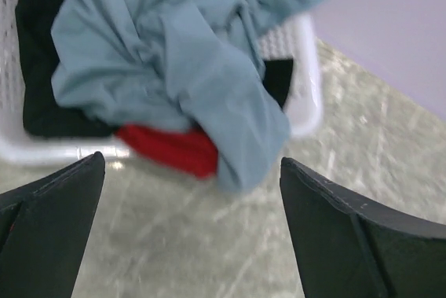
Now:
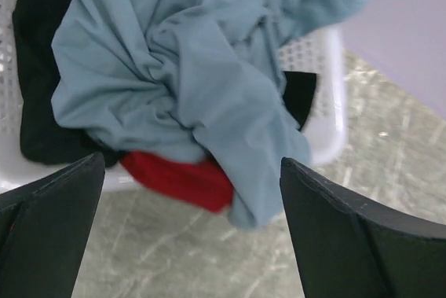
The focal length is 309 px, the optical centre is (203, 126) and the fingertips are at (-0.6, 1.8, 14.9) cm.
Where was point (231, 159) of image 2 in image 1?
[214, 125]
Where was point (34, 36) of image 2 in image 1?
[35, 27]
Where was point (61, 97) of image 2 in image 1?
[60, 77]
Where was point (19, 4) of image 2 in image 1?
[21, 0]
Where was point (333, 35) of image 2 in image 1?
[305, 22]
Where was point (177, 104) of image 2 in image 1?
[165, 82]
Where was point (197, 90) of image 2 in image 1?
[182, 66]
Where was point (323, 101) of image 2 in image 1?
[300, 84]
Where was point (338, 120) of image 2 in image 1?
[315, 97]
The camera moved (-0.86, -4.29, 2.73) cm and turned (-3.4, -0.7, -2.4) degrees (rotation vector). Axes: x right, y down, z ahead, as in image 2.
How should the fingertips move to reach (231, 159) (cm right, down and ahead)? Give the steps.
Match in image 1: (214, 125)
Lens distortion: small
Corrected for the turn = (214, 125) rotated by (3.4, 0.7, 2.4) degrees = (218, 107)
Shift in y = 107 - 159 = -52 px
Pixels from centre = 107 - 126 = -19 px
Depth = (focal length * move down - pixels from centre * move ahead) / shift = (309 * (-4.29) - (-19) * 2.73) / (-52) = (-1325.61 - (-51.87)) / (-52) = -1273.74 / (-52) = 24.5 cm
Right of the camera = (x - centre x) * depth / focal length = (231 - 203) * 24.5 / 309 = 2.2 cm
Down from the camera = (y - centre y) * depth / focal length = (159 - 126) * 24.5 / 309 = 2.6 cm
Offset = (right, down, depth) - fingertips = (2.2, 2.6, 24.5) - (-0.6, 1.8, 14.9) = (2.8, 0.8, 9.6) cm
Between the fingers? no
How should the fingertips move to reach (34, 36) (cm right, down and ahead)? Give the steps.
Match in image 1: (35, 27)
Lens distortion: small
Corrected for the turn = (35, 27) rotated by (3.4, 0.7, 2.4) degrees = (41, 0)
Shift in y = 0 - 36 = -36 px
Pixels from centre = 0 - 126 = -126 px
Depth = (focal length * move down - pixels from centre * move ahead) / shift = (309 * (-4.29) - (-126) * 2.73) / (-36) = (-1325.61 - (-343.98)) / (-36) = -981.63 / (-36) = 27.3 cm
Right of the camera ~ -15.1 cm
Down from the camera ~ -8.1 cm
Offset = (right, down, depth) - fingertips = (-15.1, -8.1, 27.3) - (-0.6, 1.8, 14.9) = (-14.5, -9.9, 12.4) cm
Between the fingers? no
